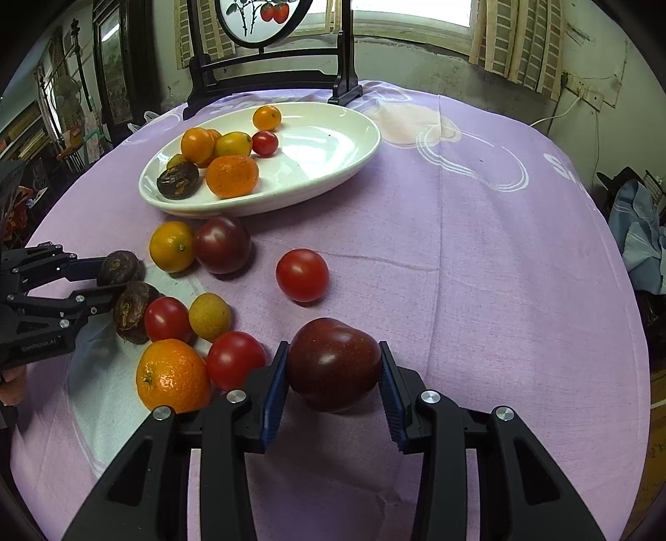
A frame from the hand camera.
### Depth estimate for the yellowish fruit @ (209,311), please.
It's roughly 5.0 inches from the lens.

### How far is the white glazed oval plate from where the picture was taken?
It's roughly 10.5 inches from the lens.

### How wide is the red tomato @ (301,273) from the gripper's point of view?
Around 1.2 inches across.

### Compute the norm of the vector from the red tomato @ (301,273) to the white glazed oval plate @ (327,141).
Best guess: 8.0 inches.

